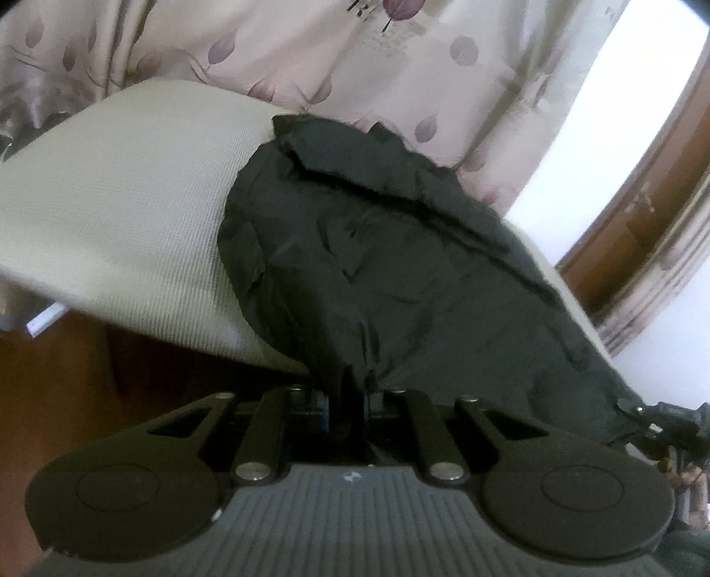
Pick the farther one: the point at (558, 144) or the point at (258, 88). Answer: the point at (558, 144)
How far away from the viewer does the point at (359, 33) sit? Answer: 517 millimeters
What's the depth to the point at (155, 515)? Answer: 41 millimeters
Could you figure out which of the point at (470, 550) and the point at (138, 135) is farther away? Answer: the point at (138, 135)
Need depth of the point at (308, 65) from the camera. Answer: 597 millimeters
